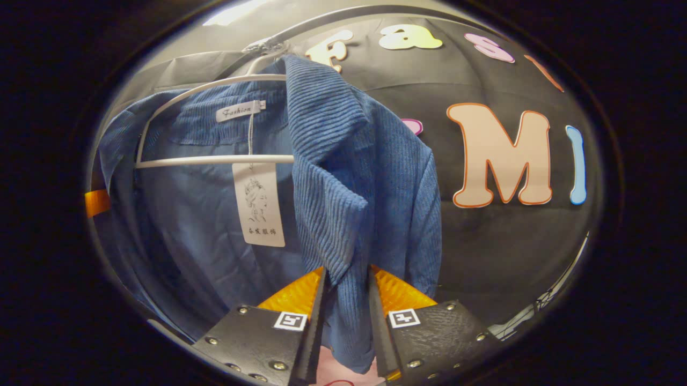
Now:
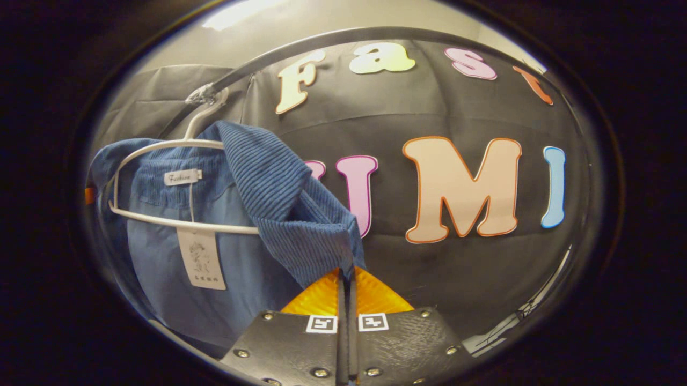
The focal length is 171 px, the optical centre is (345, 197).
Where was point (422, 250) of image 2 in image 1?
[468, 216]
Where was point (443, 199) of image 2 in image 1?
[488, 162]
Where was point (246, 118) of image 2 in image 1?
hidden
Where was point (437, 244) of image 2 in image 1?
[483, 209]
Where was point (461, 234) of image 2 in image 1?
[505, 199]
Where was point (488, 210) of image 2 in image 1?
[527, 177]
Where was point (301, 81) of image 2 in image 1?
[333, 57]
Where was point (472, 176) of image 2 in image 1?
[512, 141]
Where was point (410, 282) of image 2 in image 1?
[456, 251]
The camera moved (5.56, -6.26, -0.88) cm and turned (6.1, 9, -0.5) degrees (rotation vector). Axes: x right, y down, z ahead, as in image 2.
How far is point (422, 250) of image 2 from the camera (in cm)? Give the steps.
In image 1: (468, 216)
Lens distortion: too large to triangulate
Depth by eye ≈ 40.1 cm
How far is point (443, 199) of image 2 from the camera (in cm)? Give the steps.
In image 1: (488, 162)
Lens distortion: too large to triangulate
Depth by eye ≈ 36.9 cm
